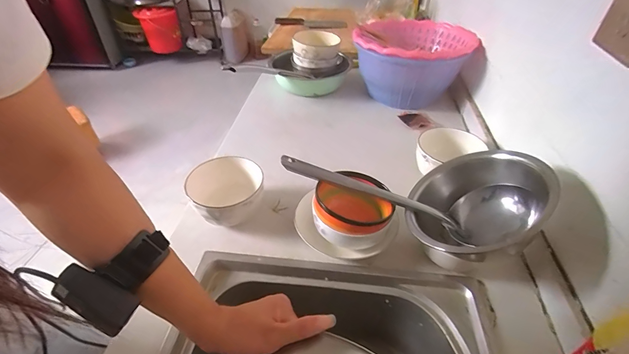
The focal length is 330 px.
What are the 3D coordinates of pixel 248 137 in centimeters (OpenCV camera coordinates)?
(-17.7, -10.6, 89.2)

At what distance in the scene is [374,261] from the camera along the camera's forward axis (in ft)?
1.723

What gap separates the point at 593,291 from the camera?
0.403 meters

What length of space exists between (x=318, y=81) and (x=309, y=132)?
0.177 m

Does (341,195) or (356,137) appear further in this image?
(356,137)

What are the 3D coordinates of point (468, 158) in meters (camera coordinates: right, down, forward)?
(0.246, -0.029, 0.529)

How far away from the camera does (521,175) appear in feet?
1.538

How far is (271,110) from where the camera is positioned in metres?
0.871

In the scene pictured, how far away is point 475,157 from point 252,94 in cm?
59.0

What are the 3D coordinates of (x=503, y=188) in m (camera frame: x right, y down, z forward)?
(0.279, 0.017, 0.489)

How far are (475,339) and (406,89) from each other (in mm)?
594

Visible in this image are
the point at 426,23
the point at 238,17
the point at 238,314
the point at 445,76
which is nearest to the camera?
the point at 238,314

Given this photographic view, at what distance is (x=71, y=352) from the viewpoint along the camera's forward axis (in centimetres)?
48.9

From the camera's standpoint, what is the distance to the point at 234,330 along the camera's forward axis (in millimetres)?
328

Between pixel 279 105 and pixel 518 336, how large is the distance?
70.4 centimetres

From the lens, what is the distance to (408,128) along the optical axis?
0.818 m

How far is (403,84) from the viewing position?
32.73 inches

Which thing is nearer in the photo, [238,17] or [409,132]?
[409,132]

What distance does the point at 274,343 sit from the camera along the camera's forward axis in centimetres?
32.4

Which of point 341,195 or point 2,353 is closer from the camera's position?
point 2,353

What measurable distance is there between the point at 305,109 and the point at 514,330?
0.671 meters

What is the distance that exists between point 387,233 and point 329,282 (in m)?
0.116

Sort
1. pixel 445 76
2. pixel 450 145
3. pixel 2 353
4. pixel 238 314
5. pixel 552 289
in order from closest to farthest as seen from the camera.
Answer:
pixel 238 314
pixel 2 353
pixel 552 289
pixel 450 145
pixel 445 76
